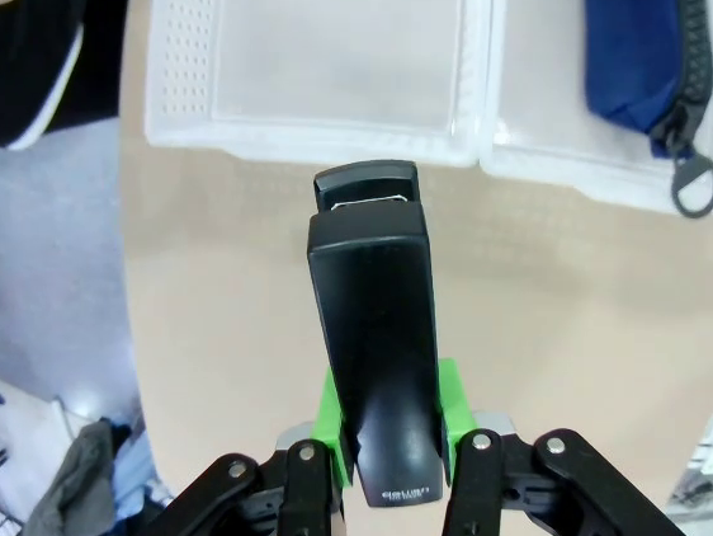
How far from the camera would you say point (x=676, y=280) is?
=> 322 mm.
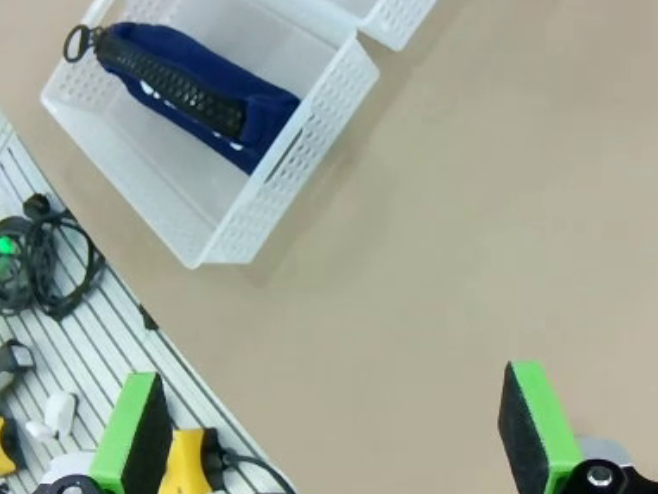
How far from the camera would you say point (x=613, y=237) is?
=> 389 mm.
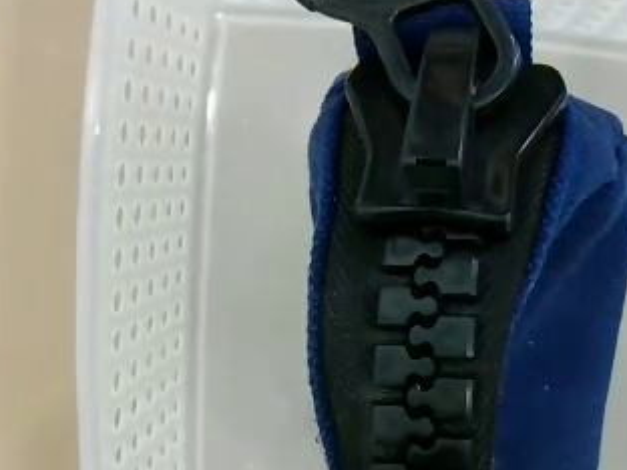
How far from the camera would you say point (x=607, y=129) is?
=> 126 mm.
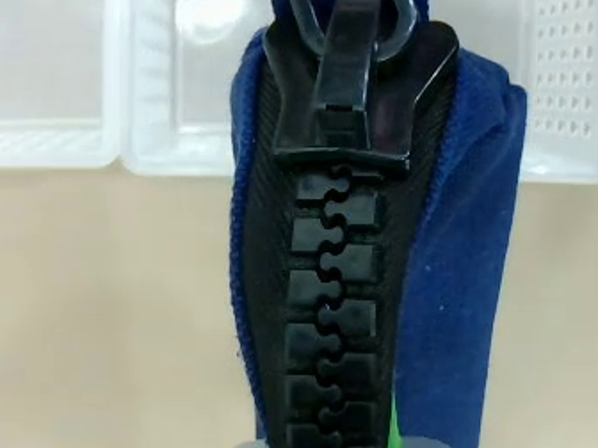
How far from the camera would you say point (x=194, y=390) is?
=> 353 mm.
